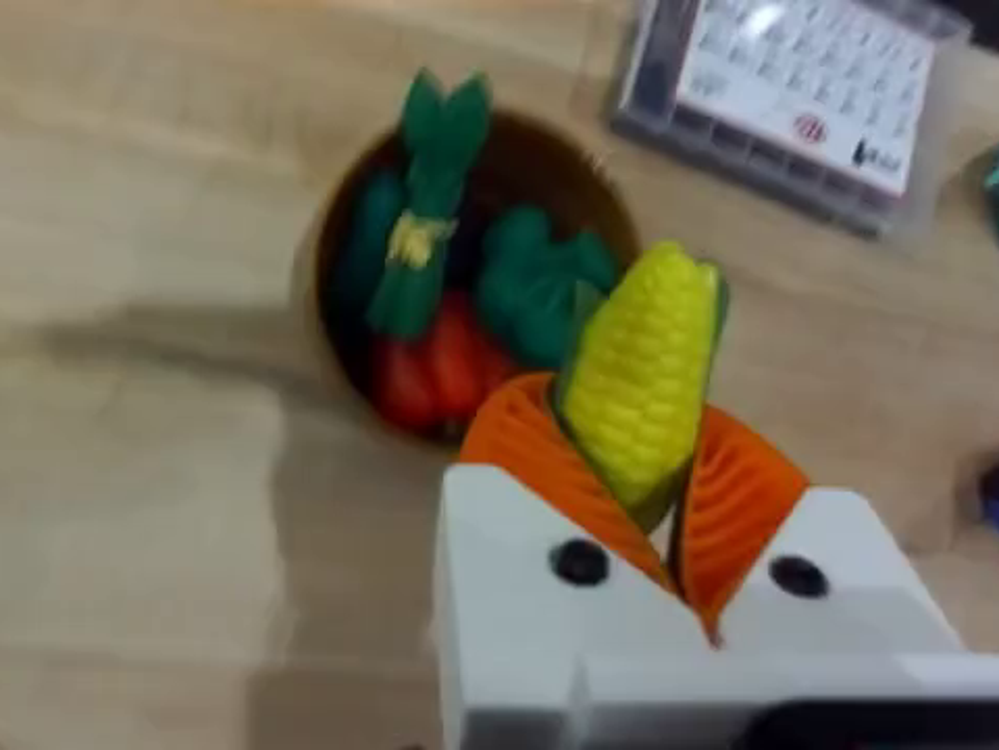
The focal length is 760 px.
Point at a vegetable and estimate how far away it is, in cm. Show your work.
Pixel: (438, 373)
Opposite edges: (379, 411), (485, 337)
Size in the image = √((485 − 379)² + (411 − 337)²) = 129 px
Actual size ≈ 5.5 cm
Distance from the camera = focal length × actual size / size in the image = 760 × 5.5 / 129 = 32.4 cm
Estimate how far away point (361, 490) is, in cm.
37.8
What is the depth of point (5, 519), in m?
0.341
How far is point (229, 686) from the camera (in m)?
0.356
